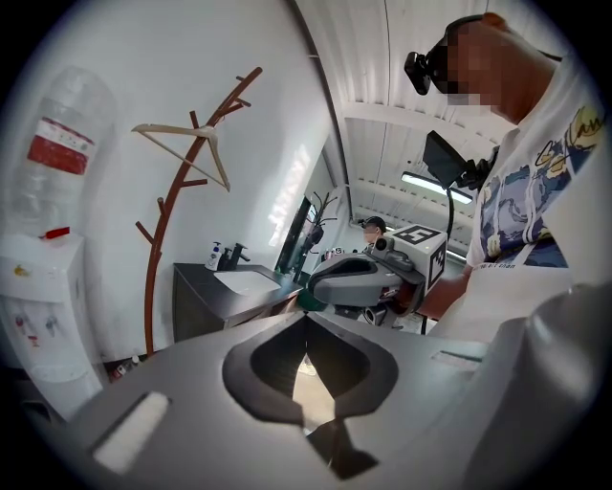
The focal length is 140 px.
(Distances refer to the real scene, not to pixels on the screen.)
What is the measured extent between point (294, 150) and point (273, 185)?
40.4 centimetres

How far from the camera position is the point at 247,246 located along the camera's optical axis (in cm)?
111.8

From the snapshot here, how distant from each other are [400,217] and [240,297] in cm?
472.6

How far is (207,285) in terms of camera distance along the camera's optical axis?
59.8cm

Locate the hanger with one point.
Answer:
(187, 143)

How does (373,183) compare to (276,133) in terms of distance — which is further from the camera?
(373,183)

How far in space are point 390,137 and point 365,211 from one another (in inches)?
114.89

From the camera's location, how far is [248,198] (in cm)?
96.2

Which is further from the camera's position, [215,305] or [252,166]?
[252,166]

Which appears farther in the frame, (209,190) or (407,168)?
(407,168)

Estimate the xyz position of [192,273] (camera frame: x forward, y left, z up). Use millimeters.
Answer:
(633, 585, -159)

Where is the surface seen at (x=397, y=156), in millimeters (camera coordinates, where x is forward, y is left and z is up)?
(1841, -1447, 1356)

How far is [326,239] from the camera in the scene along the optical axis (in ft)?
11.463

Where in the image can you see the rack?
(157, 236)

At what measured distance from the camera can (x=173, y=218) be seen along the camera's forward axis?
1.836 feet

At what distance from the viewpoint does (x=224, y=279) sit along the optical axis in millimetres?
741

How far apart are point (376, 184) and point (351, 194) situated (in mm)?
756

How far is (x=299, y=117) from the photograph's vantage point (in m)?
1.063

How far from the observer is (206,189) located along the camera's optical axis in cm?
66.6
